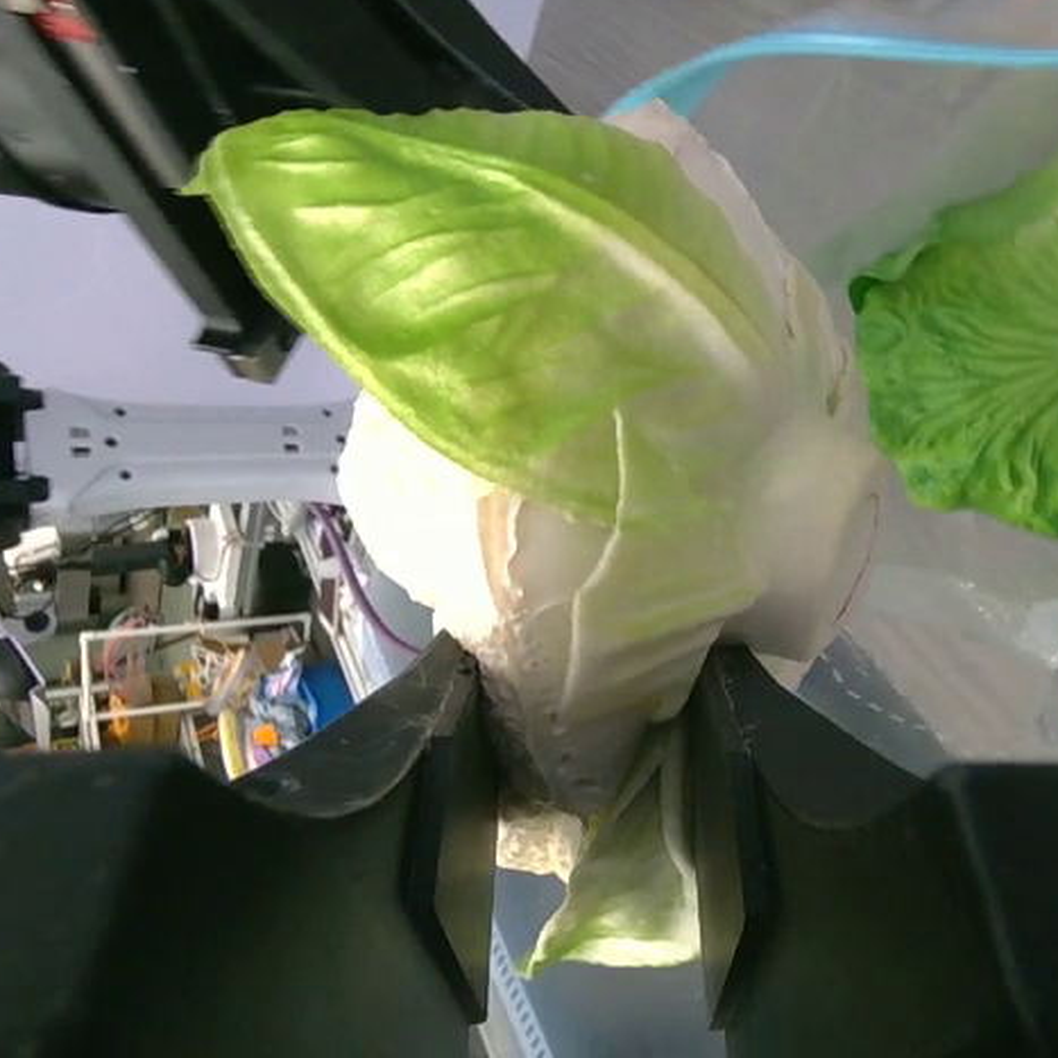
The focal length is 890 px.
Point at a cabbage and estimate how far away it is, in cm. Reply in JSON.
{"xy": [608, 458], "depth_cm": 10.0}
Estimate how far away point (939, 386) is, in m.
0.290
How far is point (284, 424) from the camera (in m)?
0.507
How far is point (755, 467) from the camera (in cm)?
11.5
